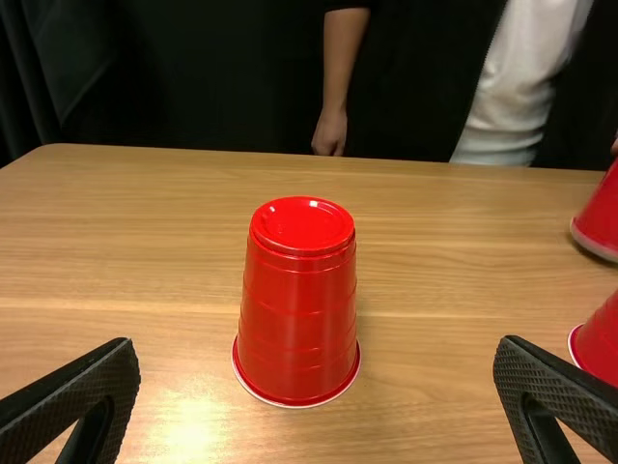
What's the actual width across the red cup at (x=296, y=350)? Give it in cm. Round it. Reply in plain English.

From the image, the width of the red cup at (x=296, y=350) is estimated at 7 centimetres.

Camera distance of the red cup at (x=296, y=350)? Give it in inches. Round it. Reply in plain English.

Along the camera's viewing axis, the red cup at (x=296, y=350) is 9 inches out.

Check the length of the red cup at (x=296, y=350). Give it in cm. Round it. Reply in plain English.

The longest visible dimension of the red cup at (x=296, y=350) is 14 centimetres.

